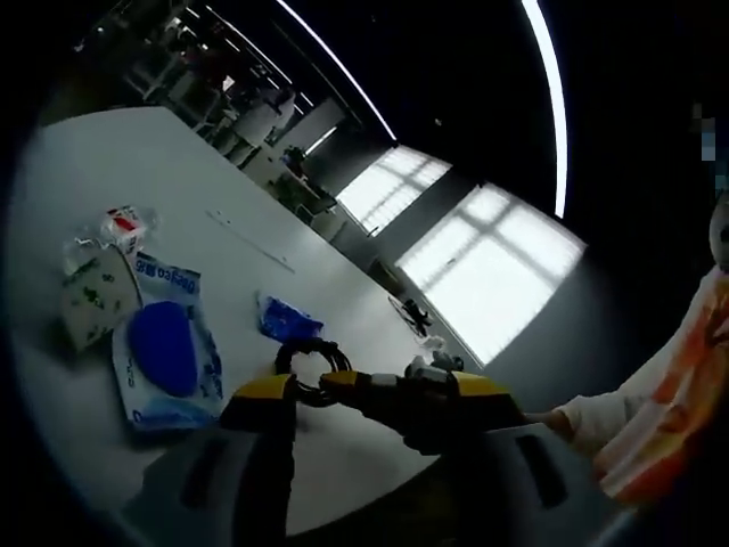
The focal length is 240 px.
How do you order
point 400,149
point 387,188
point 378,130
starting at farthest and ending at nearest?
1. point 378,130
2. point 400,149
3. point 387,188

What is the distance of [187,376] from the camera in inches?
6.44

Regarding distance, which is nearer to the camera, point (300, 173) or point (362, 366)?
point (362, 366)

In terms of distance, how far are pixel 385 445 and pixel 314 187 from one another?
380.6 cm

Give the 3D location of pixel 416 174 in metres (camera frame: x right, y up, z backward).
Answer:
(0.786, 1.681, -3.937)

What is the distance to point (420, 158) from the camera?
409.1 cm

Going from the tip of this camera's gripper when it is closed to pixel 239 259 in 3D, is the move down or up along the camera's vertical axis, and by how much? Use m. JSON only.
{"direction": "up", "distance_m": 0.074}

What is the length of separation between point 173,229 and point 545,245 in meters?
2.972

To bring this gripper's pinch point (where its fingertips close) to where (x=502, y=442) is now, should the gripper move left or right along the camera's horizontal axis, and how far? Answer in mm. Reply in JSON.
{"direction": "right", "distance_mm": 39}

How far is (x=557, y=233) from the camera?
6.996 ft

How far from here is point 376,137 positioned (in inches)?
205.54

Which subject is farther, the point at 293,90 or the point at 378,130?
the point at 378,130

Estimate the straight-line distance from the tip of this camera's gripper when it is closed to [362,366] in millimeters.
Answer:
445

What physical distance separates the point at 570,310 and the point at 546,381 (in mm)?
728

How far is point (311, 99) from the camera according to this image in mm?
4665

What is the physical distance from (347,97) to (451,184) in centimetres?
340.0

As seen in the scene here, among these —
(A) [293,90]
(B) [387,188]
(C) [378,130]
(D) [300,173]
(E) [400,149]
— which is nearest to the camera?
(A) [293,90]

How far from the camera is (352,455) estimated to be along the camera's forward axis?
267mm

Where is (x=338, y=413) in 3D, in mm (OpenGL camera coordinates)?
(-52, -225, -330)

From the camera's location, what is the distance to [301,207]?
323.7 centimetres

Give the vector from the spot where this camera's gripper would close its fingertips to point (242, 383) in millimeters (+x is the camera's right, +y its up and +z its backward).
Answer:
(-150, -82, -106)

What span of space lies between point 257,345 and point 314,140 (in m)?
6.223

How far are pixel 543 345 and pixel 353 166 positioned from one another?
497.9 cm

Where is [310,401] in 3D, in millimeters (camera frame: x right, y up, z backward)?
(-75, -161, -257)

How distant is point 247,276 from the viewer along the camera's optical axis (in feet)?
1.366

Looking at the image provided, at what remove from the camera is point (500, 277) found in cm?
237.1

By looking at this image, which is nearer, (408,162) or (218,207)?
(218,207)
